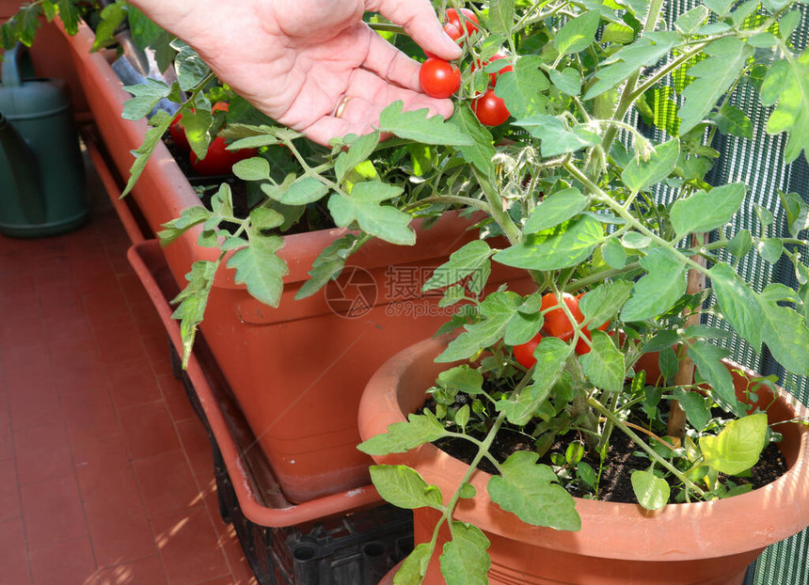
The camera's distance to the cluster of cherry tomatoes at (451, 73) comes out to 74.9 cm.
